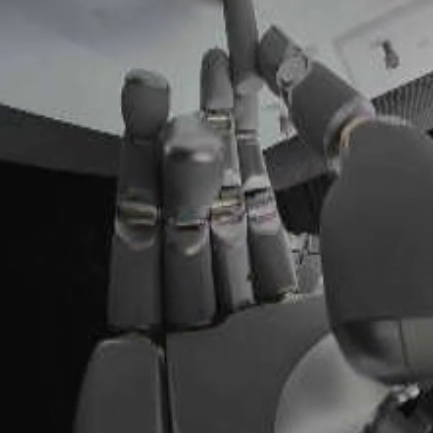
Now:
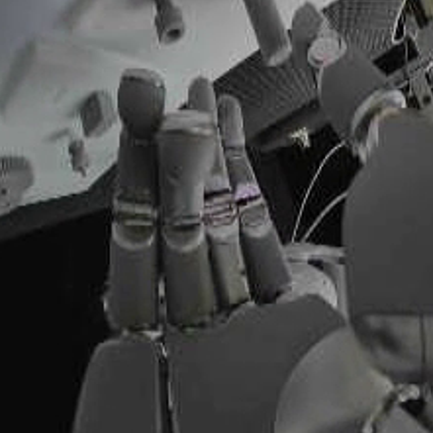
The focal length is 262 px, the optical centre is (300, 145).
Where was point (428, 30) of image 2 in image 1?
out of view
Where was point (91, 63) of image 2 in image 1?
[318, 54]
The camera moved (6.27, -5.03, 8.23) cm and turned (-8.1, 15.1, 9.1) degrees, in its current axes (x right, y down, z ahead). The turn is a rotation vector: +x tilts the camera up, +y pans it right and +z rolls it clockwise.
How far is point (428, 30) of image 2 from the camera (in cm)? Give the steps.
Match in image 1: out of view, so can't triangulate
Estimated depth ≈ 125.8 cm
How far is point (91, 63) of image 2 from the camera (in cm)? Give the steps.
Match in image 1: (318, 54)
Lens distortion: too large to triangulate
Estimated depth ≈ 11.2 cm
